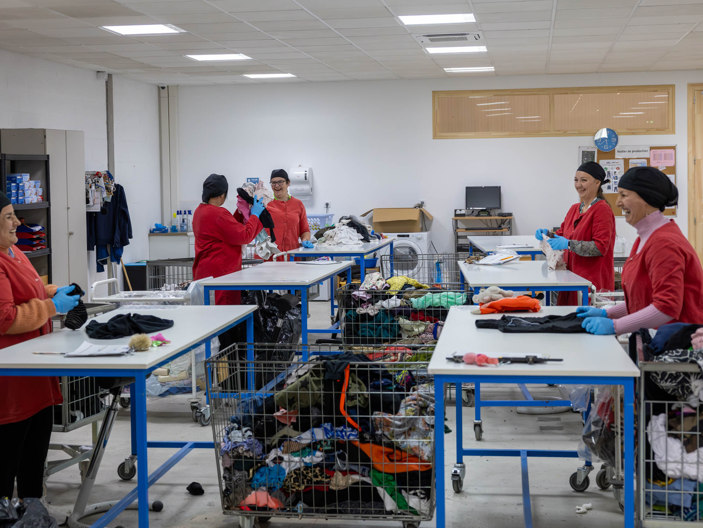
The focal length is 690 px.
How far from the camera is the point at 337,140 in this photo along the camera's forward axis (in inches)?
403

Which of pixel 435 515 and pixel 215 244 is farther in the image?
pixel 215 244

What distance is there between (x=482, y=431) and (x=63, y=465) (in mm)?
2254

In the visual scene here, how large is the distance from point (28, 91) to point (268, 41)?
2778 millimetres

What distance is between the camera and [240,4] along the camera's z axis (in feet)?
18.4

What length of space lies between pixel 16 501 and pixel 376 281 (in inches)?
112

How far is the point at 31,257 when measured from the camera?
718 cm

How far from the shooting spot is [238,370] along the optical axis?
2.50 metres

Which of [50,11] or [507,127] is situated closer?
[50,11]

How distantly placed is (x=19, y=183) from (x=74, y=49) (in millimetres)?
1588

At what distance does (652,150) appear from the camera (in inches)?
377

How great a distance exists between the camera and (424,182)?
398 inches

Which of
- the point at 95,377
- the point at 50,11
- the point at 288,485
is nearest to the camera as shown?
the point at 288,485

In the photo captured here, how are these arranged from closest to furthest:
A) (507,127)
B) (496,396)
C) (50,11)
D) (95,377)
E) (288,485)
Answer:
1. (288,485)
2. (95,377)
3. (496,396)
4. (50,11)
5. (507,127)

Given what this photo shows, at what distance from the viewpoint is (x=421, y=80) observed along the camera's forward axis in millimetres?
9978

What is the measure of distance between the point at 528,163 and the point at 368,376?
8.02 m

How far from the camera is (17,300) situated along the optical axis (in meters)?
2.69

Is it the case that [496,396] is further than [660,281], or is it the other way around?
[496,396]

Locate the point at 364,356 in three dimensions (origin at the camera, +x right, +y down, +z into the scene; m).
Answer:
(0.05, 0.36, 2.66)

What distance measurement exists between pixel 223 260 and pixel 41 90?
4.35 m

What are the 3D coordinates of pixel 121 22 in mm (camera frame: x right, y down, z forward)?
(-2061, -2168, 6151)

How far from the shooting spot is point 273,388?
104 inches

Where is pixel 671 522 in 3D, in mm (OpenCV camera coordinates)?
(938, 756, 2045)
